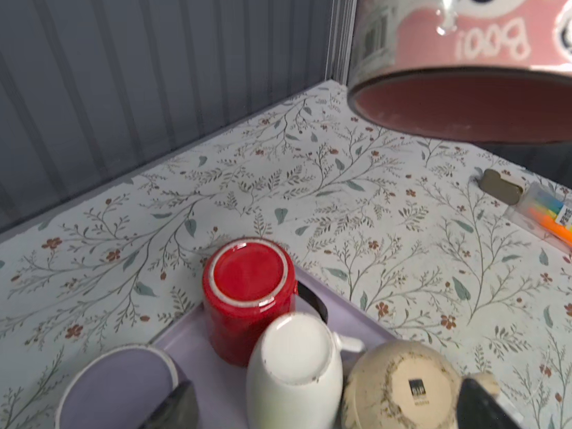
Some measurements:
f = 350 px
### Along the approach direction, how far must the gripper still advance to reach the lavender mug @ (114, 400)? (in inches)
The along-axis distance from the fingertips to the lavender mug @ (114, 400) works out to 3.6 inches.

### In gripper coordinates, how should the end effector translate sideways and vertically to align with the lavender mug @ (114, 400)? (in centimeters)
To line the gripper up with the lavender mug @ (114, 400) in its own frame, it should move 13.8 centimeters to the left and 12.6 centimeters down.

